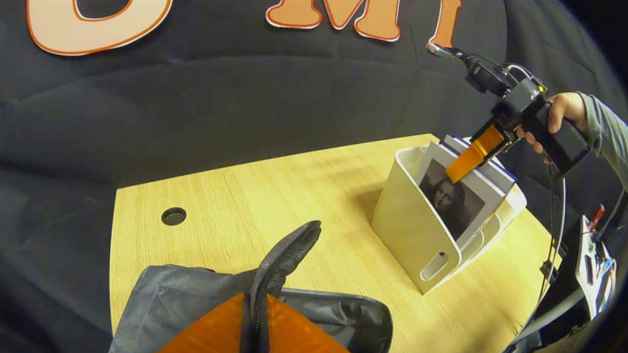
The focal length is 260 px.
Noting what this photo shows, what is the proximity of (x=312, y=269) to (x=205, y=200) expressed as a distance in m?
0.299

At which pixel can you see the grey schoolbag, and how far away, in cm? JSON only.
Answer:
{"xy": [187, 299], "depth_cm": 31.5}

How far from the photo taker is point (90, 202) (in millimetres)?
474

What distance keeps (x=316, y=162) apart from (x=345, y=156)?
0.104 m

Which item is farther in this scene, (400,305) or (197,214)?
(197,214)

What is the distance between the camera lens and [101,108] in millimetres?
372

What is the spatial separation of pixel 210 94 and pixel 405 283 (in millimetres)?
594

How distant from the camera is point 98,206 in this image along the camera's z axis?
49.5cm

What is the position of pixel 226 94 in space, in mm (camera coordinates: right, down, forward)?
(-178, -203, 507)

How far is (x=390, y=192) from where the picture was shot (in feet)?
1.676

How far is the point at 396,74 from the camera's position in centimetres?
68.3

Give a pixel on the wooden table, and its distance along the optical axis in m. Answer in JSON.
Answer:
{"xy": [252, 202], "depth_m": 0.575}

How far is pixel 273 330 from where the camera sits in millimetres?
94

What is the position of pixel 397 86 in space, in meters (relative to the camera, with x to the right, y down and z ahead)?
(0.268, -0.307, 0.723)

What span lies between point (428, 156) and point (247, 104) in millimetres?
399

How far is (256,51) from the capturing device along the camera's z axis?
467mm

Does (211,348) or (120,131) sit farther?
(120,131)

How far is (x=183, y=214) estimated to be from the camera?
1.664 ft
